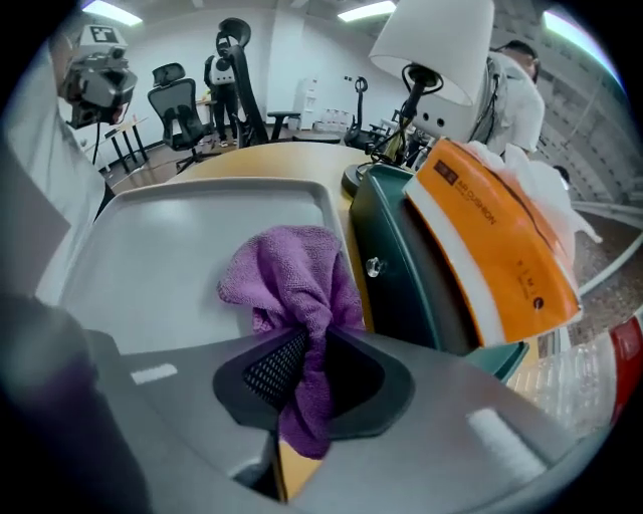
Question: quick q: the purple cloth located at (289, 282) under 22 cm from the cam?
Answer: Yes.

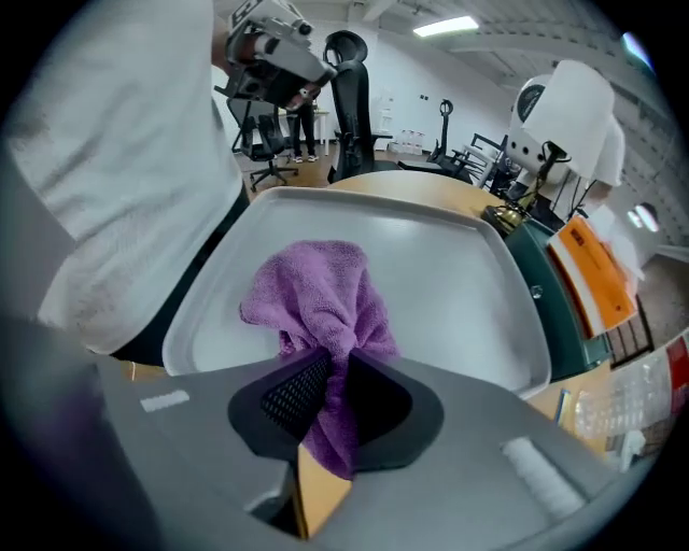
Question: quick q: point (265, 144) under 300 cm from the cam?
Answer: Yes.

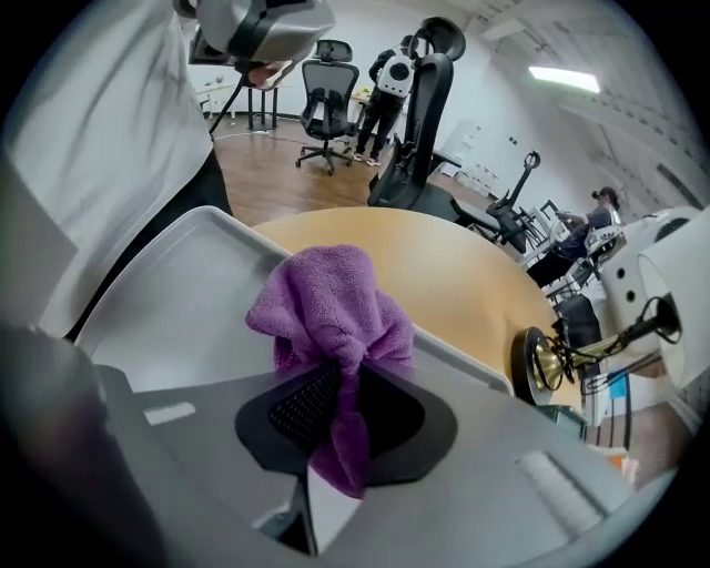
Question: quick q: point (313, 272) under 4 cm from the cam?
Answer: No.

